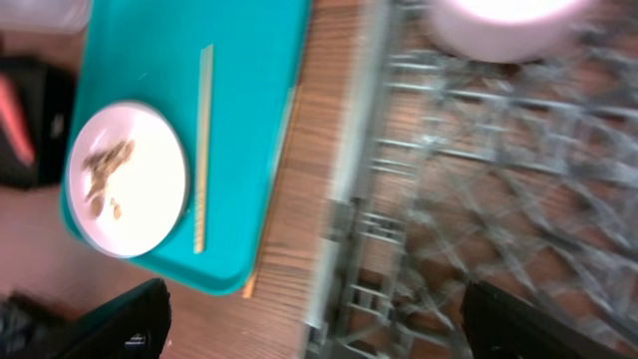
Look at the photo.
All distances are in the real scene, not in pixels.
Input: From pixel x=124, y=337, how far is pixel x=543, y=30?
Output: About 268 millimeters, straight-line.
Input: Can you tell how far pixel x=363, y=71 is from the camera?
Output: I'd estimate 222 millimeters.
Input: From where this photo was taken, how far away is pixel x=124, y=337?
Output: Depth: 73 millimeters.
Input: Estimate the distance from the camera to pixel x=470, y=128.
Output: Pixel x=470, y=128 sits about 284 millimeters away.
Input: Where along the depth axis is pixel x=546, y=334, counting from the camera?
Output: That's 63 millimeters.
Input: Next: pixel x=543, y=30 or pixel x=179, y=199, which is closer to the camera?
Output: Pixel x=543, y=30 is nearer the lens.
